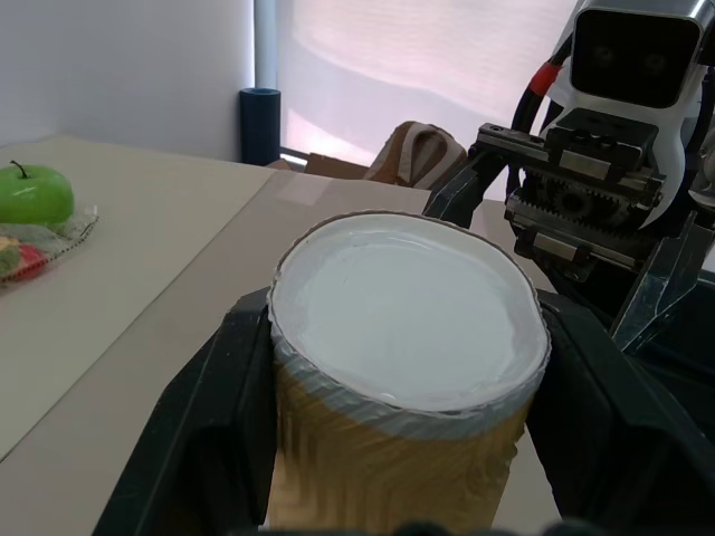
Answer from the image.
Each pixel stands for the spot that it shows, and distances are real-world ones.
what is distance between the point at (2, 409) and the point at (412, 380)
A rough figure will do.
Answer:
34 cm
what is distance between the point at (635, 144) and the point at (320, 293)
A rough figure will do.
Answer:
14 cm
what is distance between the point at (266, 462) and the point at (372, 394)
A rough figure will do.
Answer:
2 cm
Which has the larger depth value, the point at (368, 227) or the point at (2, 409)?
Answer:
the point at (2, 409)
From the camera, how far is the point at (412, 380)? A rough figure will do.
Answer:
7 cm
